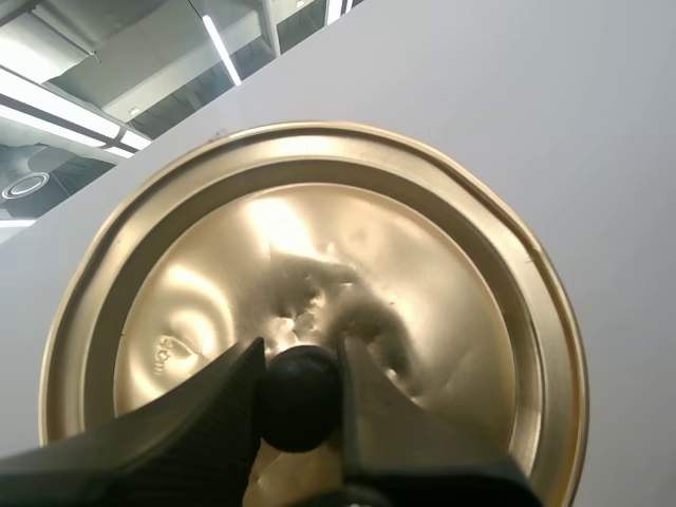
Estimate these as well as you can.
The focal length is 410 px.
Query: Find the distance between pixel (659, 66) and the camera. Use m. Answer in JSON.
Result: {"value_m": 0.386}
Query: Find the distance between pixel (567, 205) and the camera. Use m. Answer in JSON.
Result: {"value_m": 0.367}
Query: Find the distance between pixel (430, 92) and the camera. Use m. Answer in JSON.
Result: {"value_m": 0.393}
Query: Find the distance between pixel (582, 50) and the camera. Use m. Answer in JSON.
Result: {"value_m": 0.394}
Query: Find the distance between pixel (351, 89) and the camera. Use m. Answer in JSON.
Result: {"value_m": 0.398}
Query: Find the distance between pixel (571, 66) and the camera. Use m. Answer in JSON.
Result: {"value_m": 0.391}
